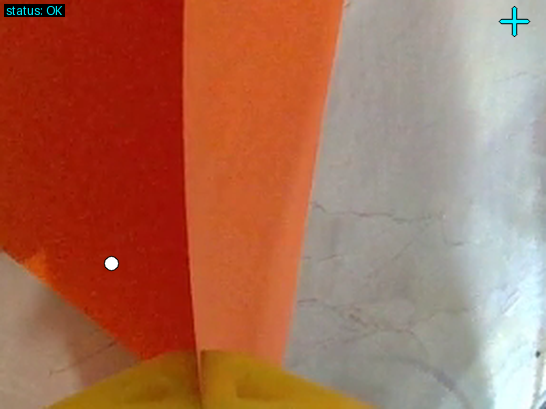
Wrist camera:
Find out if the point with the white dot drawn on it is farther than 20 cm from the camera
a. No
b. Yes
a
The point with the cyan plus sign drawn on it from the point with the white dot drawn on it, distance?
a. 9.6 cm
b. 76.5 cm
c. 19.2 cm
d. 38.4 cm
c
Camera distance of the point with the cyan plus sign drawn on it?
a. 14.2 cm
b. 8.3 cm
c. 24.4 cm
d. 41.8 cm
c
